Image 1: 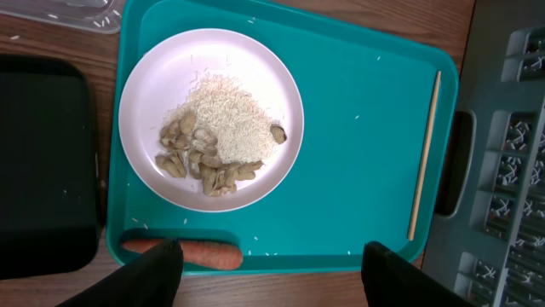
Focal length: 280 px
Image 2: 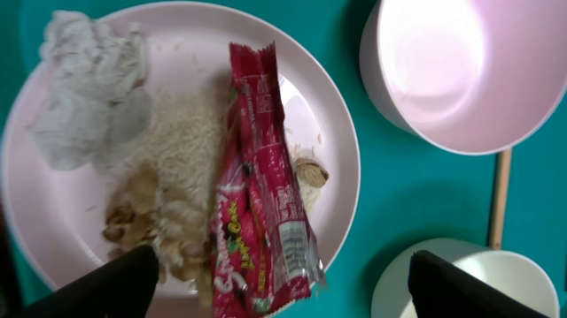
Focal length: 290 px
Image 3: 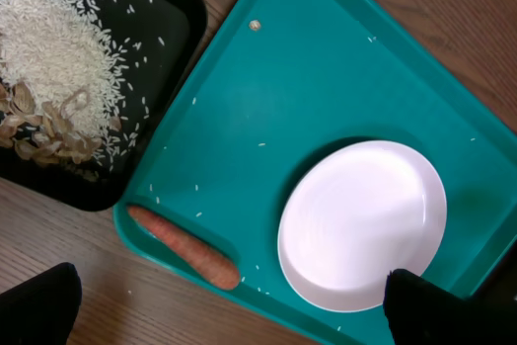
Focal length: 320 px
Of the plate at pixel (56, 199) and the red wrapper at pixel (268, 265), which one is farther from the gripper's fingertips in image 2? The plate
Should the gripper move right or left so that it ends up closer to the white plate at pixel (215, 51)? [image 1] Left
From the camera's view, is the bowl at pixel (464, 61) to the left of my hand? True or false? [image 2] False
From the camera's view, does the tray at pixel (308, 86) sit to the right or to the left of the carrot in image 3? Right
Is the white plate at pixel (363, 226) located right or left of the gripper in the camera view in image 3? Right
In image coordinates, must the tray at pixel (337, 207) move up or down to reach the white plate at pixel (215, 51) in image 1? Up
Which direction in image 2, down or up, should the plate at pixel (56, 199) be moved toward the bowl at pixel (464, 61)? Up
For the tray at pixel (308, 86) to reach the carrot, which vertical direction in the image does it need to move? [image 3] Down
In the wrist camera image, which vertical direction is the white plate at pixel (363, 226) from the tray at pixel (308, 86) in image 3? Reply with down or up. Down
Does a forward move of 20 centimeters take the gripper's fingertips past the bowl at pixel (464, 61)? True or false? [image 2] True
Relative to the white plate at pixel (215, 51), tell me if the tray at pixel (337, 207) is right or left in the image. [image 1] Right
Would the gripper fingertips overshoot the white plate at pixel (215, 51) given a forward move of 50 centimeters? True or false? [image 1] True
